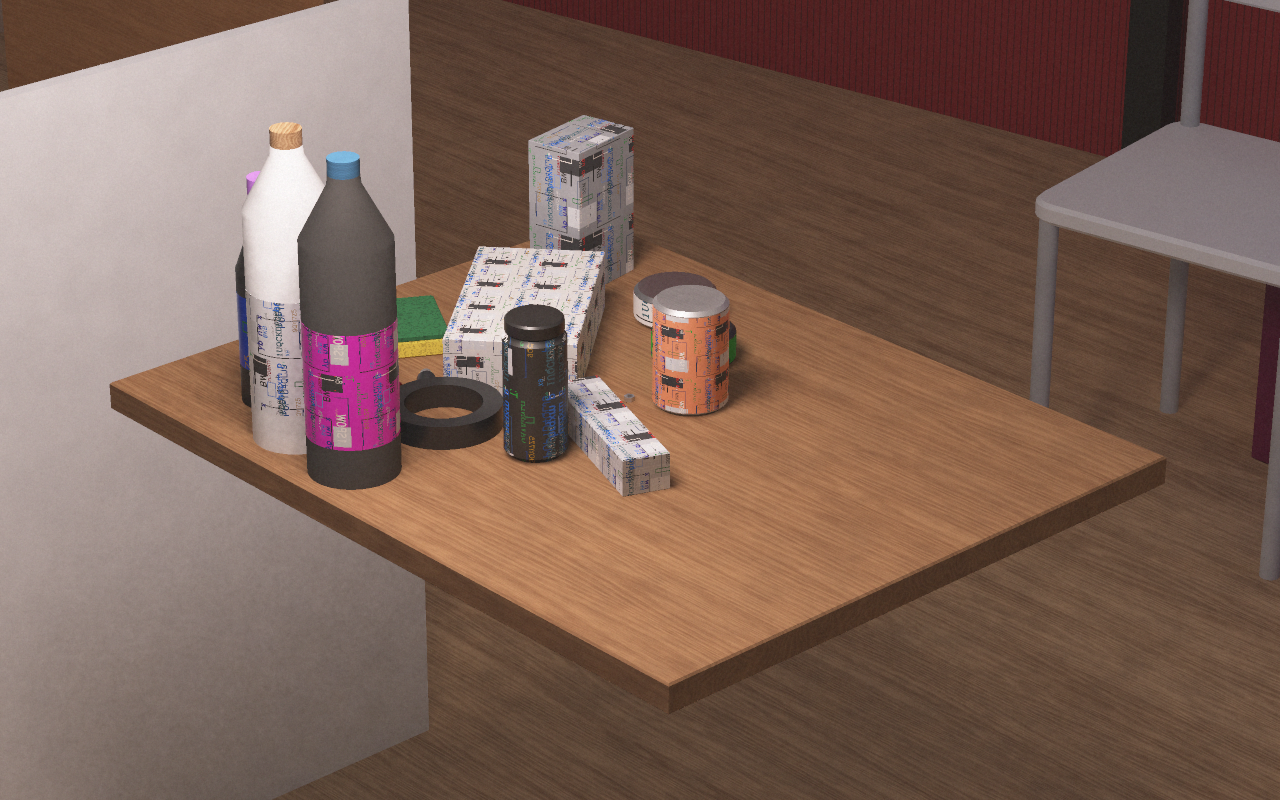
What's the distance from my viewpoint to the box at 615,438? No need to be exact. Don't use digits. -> three hundred nineteen centimetres
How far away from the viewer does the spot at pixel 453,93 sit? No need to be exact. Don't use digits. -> six hundred forty-seven centimetres
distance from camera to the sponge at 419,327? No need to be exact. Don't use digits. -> three hundred forty-five centimetres
